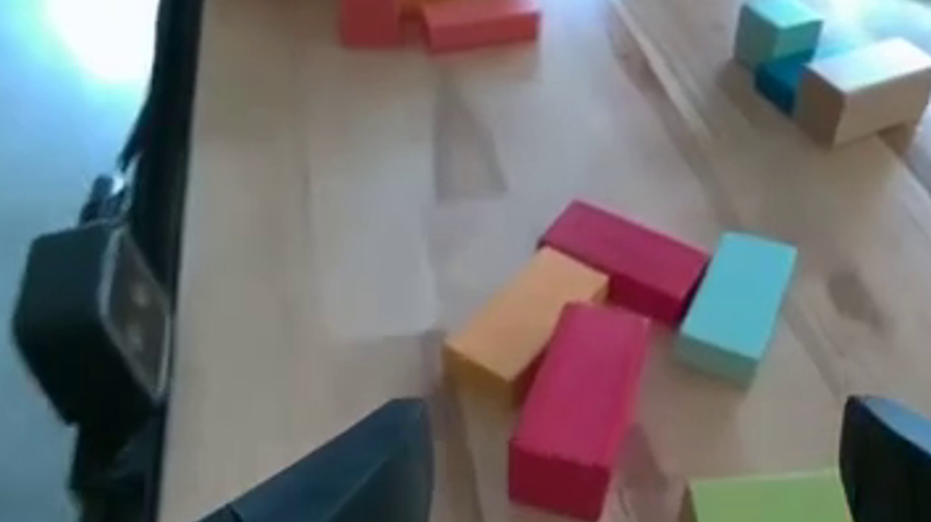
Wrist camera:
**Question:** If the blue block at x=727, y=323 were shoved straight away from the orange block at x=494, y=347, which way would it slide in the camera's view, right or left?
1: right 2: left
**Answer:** 1

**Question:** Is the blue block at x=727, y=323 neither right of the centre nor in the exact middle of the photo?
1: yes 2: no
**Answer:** 2

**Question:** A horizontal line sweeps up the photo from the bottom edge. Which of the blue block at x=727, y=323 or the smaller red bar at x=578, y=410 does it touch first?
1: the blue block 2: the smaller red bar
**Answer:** 2

